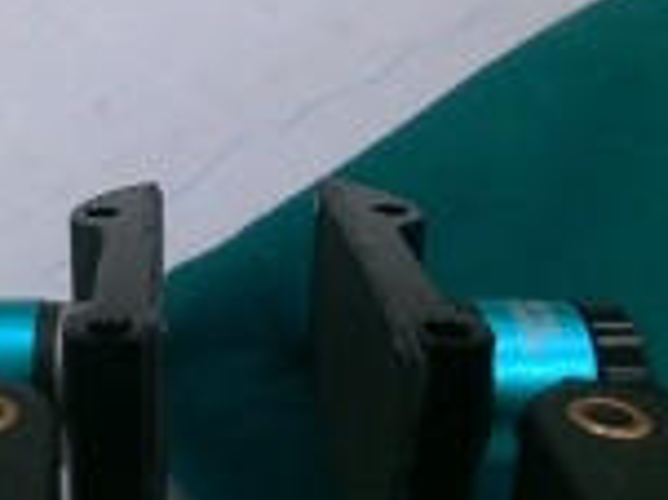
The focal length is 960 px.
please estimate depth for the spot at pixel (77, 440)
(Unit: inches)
3.1 inches
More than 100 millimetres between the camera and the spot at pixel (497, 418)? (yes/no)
No
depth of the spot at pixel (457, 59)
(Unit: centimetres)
18.1 centimetres
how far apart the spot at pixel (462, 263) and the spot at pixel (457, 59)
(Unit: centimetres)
5.9 centimetres
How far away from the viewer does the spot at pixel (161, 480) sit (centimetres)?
8.3 centimetres
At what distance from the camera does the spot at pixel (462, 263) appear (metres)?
0.134 metres
